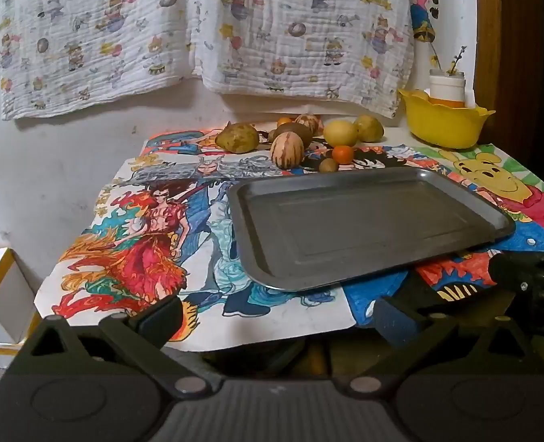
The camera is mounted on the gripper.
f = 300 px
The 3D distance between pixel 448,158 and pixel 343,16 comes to 14 inches.
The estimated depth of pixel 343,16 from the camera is 20 inches.
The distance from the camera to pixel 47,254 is 28 inches.
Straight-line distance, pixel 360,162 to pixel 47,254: 34 inches.
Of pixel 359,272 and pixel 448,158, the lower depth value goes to pixel 359,272.
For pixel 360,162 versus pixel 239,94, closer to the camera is pixel 360,162.
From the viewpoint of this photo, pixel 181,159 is 18 inches away.
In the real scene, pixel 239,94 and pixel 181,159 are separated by 7 inches, point to point.
